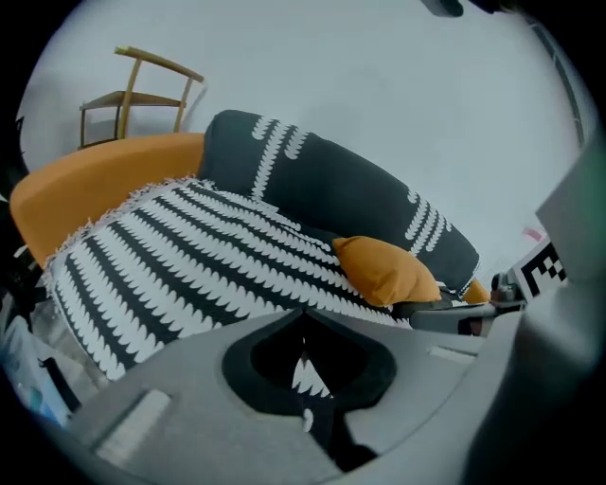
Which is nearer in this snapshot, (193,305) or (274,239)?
(193,305)

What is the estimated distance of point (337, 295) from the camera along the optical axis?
0.898ft

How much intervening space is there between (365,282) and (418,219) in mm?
394

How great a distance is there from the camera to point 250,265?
0.833ft

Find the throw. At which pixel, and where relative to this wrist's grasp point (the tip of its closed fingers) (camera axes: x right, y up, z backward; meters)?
(190,257), offset (-0.208, 0.025, -0.107)

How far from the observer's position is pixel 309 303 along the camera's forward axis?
0.782ft

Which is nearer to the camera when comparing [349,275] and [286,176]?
[349,275]

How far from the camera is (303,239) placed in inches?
14.83

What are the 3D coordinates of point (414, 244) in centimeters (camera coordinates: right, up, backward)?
(43.9, -1.4, -48.3)

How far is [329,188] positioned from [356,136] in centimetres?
22.5

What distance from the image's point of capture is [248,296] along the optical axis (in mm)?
211

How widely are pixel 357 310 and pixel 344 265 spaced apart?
0.098 m

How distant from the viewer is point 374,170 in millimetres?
424

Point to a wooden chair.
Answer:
(143,86)

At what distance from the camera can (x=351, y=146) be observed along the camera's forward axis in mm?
438

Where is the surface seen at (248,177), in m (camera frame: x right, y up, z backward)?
(-0.183, 0.215, -0.441)

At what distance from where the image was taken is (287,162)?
1.369ft

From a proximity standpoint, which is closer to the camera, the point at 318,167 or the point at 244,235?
the point at 244,235

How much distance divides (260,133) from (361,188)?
373mm
